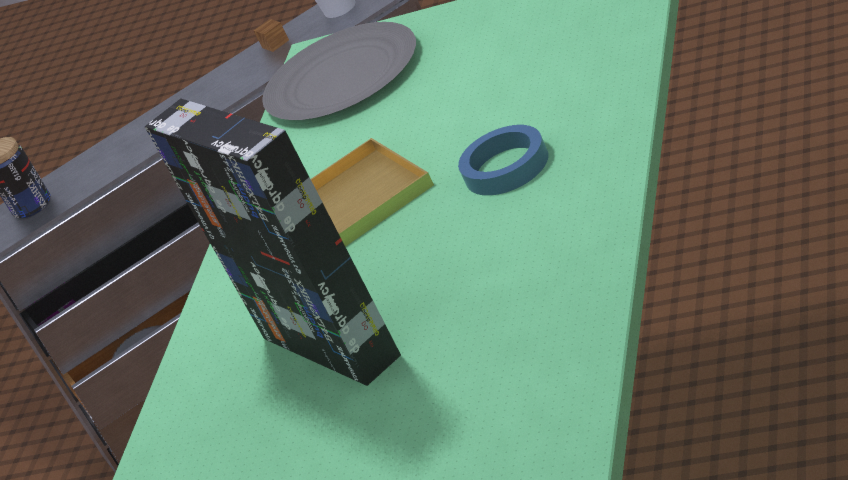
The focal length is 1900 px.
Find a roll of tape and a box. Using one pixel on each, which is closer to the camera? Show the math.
Roll of tape: at (509, 173), depth ≈ 217.1 cm
Box: at (274, 237), depth ≈ 190.9 cm
Depths: 190.9 < 217.1
Closer: box
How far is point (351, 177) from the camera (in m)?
2.34
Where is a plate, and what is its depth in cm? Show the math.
Location: (339, 70)
Edges: (265, 107), (413, 33)
Size in pixels = √((413 − 265)² + (107 − 33)²) = 165 px
Physical size ≈ 22.2 cm
Distance from the camera = focal length × physical size / size in pixels = 1900 × 22.2 / 165 = 255.6 cm
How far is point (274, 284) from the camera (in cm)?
199.7
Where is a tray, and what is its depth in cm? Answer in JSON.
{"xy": [368, 188], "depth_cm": 230.5}
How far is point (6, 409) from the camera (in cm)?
389.8
